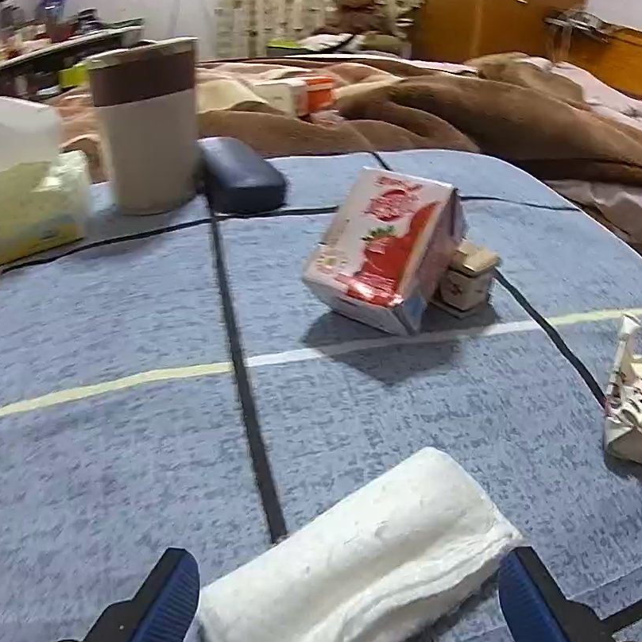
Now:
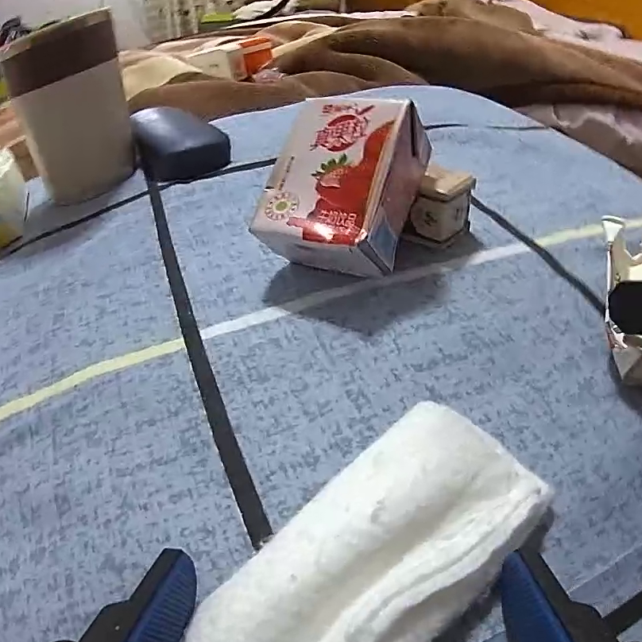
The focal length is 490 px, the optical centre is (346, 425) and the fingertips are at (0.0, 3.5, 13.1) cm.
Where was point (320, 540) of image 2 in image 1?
[331, 543]
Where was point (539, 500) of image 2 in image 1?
[509, 542]
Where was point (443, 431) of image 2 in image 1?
[441, 474]
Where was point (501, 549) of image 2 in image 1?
[473, 576]
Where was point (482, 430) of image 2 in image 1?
[472, 477]
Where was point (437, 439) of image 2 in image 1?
[435, 479]
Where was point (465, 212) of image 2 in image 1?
[488, 286]
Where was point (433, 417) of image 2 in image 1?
[434, 461]
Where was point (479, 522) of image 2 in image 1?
[459, 551]
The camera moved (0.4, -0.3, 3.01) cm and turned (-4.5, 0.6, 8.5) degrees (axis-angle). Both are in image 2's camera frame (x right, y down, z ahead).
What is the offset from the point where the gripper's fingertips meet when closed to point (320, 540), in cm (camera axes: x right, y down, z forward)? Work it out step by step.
Same point in image 1: (331, 543)
Lens distortion: small
Corrected for the turn = (331, 543) rotated by (4.5, -0.6, -8.5) degrees = (341, 504)
Disparity in y = 504 − 540 = -36 px
Pixels from centre = 504 − 425 = 79 px
Depth = (focal length × move down − pixels from centre × move ahead) / disparity = (490 × (-0.3) − 79 × 3.01) / (-36) = (-147 − 237.79) / (-36) = -384.79 / (-36) = 10.7 cm
Right of the camera = (x − centre x) × depth / focal length = (320 − 346) × 10.7 / 490 = -0.6 cm
Down from the camera = (y − centre y) × depth / focal length = (540 − 425) × 10.7 / 490 = 2.5 cm
From the fingertips = (right, down, depth) − fingertips = (-0.6, 2.5, 10.7) − (0.0, 3.5, 13.1) = (-0.6, -1.0, -2.4) cm
Between the fingers? maybe
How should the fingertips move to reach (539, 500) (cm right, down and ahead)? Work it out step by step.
Same point in image 1: (509, 542)
Lens distortion: too large to triangulate
Depth by eye ≈ 12.4 cm
Right of the camera ≈ 5.2 cm
Down from the camera ≈ 2.0 cm
From the fingertips = (right, down, depth) − fingertips = (5.2, 2.0, 12.4) − (0.0, 3.5, 13.1) = (5.2, -1.5, -0.7) cm
Between the fingers? no
